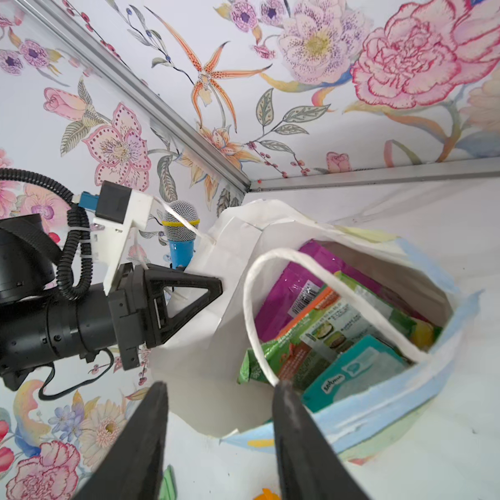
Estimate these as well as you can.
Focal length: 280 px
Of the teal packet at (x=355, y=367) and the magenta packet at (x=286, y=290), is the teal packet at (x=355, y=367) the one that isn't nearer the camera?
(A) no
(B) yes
(A) no
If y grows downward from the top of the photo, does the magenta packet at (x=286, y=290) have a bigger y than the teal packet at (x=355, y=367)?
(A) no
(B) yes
(A) no
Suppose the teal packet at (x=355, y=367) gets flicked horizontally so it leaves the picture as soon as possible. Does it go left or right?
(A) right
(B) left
(A) right
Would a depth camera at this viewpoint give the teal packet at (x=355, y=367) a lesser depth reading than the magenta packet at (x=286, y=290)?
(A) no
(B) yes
(B) yes
